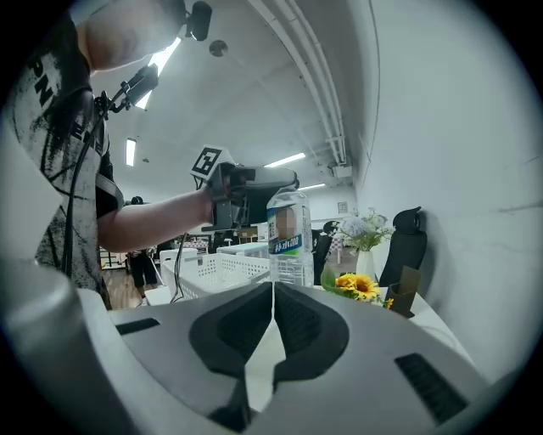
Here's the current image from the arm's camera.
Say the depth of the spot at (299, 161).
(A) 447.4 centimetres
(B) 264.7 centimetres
(A) 447.4 centimetres
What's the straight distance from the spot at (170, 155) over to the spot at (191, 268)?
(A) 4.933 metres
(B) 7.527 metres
(A) 4.933 metres
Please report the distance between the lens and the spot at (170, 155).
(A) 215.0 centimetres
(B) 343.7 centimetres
(B) 343.7 centimetres
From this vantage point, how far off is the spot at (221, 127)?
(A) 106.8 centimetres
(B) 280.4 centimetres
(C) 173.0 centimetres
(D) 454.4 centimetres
(B) 280.4 centimetres
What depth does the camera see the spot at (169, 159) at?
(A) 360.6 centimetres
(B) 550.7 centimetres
(A) 360.6 centimetres
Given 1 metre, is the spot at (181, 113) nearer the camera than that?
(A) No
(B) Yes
(A) No
